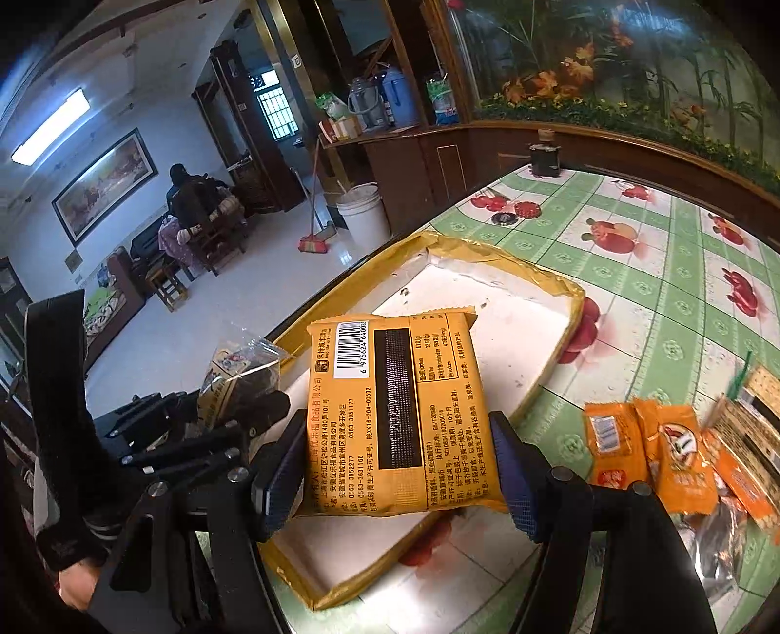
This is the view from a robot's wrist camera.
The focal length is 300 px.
110 mm of clearance, enough for the yellow packet at 399,425? Format: JSON

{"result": true}

Based on this photo, what's the distance between the yellow packet at 399,425 and the orange pack at 613,432 in mm? Format: JSON

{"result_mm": 147}

between the yellow packet at 399,425 and the orange pack at 613,432 which is further from camera
Format: JSON

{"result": "orange pack"}

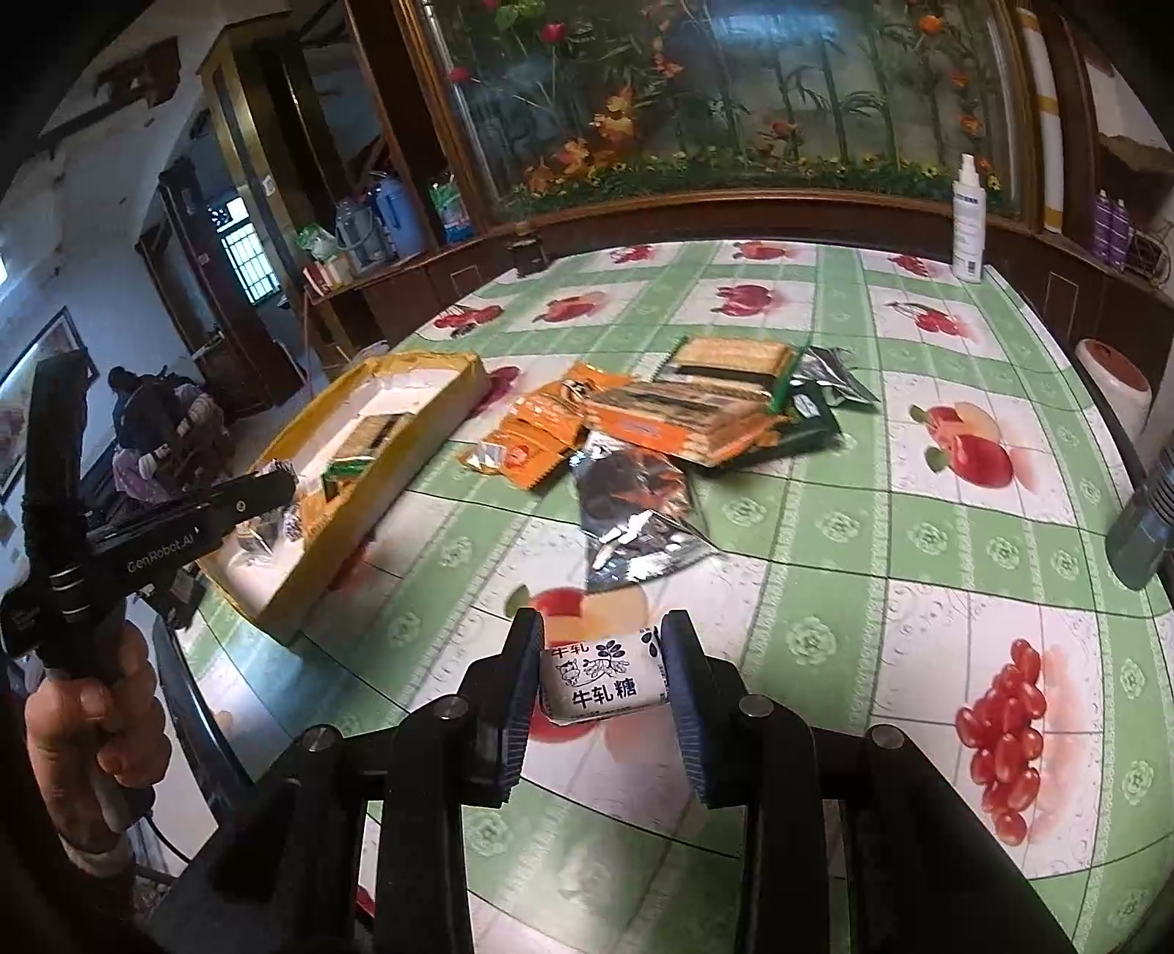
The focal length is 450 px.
30 mm of clearance, enough for the silver foil packet at 633,498? Format: JSON

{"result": false}

Based on this photo, what's the distance between the silver foil packet at 633,498 and the orange packet at 552,409 in mm? Format: JSON

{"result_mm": 114}

between the silver foil packet at 633,498 and the orange packet at 552,409 which is further from camera
Format: JSON

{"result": "orange packet"}

